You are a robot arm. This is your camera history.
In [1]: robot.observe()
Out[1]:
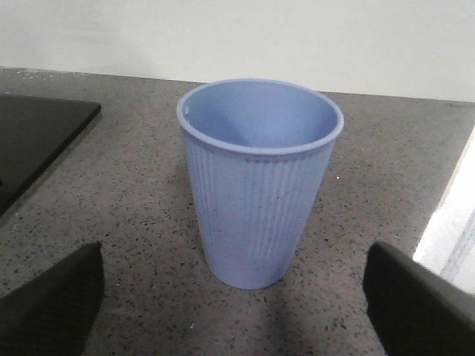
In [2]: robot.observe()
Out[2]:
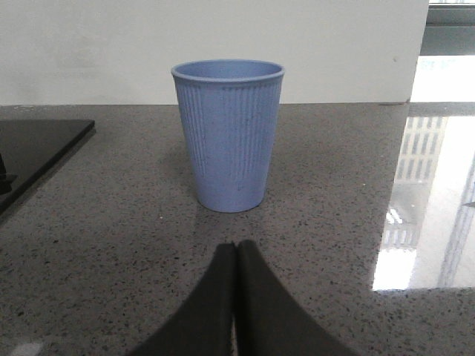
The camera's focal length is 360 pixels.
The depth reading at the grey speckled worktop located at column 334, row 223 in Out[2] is 0.276 meters.
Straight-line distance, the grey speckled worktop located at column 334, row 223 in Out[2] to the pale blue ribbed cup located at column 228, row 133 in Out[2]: 0.107 meters.
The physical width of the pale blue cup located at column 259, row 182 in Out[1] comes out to 0.067 meters.
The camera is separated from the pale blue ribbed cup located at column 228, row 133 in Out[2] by 0.243 meters.
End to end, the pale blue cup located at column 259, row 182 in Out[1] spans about 0.114 meters.
